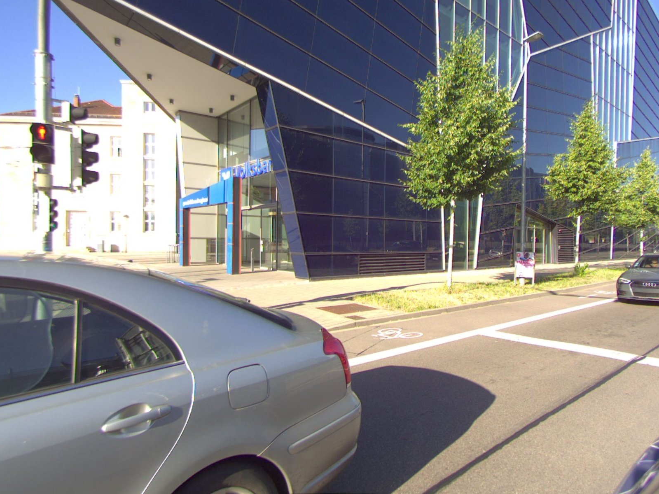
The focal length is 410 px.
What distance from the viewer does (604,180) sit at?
1706cm

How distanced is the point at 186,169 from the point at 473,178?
54.5 ft

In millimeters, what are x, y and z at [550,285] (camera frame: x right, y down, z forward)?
(7827, 1309, 14374)

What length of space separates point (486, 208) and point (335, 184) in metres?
10.3

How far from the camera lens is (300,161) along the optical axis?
1378cm

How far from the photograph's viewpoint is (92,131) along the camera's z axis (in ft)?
19.7

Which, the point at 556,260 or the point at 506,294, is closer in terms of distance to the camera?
the point at 506,294

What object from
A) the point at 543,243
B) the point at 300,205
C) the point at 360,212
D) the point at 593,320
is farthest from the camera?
the point at 543,243

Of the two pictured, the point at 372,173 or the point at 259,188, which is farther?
the point at 259,188

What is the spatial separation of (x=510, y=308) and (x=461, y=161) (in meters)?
3.74

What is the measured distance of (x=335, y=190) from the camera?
14736 millimetres

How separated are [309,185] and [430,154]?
4677 millimetres

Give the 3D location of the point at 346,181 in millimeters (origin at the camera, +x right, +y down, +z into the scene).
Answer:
(633, -2321, 15096)

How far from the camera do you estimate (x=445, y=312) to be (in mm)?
9326

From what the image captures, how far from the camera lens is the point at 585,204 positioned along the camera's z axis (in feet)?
58.3

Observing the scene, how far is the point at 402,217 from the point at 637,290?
8436mm

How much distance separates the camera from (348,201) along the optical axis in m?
15.2

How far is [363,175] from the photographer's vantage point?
15.7 metres

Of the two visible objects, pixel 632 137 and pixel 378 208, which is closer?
pixel 378 208

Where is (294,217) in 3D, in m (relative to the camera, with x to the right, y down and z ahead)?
(-1.18, -0.95, 13.94)

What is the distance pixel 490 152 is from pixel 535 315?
4.38 meters

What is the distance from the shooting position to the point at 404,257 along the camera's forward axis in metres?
19.0

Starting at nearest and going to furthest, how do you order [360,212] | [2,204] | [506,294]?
[506,294] < [360,212] < [2,204]
